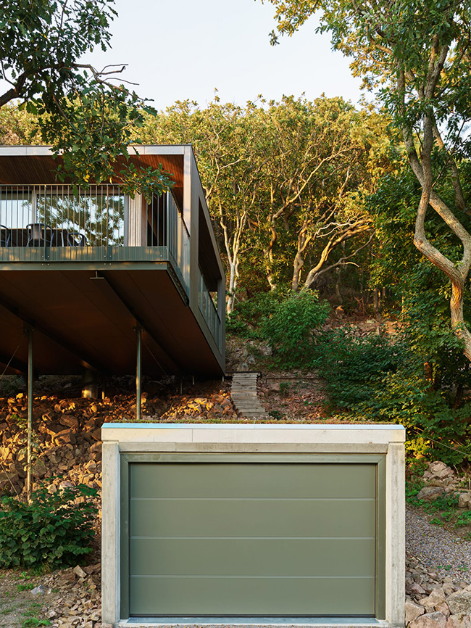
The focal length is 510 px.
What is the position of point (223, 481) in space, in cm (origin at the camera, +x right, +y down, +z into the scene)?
(-12, 166, 500)

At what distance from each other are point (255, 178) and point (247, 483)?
721 inches

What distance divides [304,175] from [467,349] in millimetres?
14247

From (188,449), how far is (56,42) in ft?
16.4

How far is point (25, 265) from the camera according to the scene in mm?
7345

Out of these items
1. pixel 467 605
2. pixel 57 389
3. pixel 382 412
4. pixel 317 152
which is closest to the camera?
pixel 467 605

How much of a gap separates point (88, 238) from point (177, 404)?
6088 mm

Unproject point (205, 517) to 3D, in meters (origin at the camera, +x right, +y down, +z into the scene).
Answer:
(-0.30, 2.01, 4.96)

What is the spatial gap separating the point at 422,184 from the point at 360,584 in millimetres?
7834

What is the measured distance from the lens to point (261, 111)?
21569 millimetres

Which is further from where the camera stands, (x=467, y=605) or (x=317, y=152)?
(x=317, y=152)

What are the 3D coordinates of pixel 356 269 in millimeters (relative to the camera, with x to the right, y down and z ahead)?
(6464, -2374, 26951)

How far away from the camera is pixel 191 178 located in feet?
31.6

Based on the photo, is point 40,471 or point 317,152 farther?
point 317,152

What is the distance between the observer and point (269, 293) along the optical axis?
2153cm

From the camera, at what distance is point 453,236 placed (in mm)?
11390

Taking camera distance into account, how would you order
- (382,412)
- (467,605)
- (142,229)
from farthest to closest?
(382,412), (142,229), (467,605)

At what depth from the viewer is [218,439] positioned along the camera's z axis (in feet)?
16.2

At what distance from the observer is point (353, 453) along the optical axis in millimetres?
4943

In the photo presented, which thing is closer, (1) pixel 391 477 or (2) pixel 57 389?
(1) pixel 391 477

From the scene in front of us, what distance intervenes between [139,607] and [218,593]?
0.78 meters

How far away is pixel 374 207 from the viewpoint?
40.6 ft

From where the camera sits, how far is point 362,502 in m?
4.95
